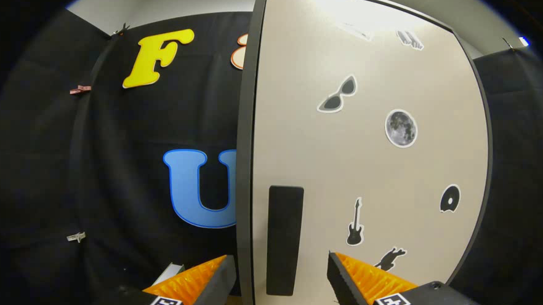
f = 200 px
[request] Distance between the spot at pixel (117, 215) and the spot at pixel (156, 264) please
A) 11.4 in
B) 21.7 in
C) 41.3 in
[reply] A
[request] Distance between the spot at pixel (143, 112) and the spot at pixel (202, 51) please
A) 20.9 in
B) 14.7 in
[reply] B
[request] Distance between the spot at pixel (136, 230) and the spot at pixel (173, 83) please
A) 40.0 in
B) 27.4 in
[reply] B
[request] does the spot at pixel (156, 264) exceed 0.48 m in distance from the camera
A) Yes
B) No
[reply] A
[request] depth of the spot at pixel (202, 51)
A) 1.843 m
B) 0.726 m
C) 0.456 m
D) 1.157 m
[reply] B
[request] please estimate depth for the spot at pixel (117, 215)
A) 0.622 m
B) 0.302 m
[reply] A
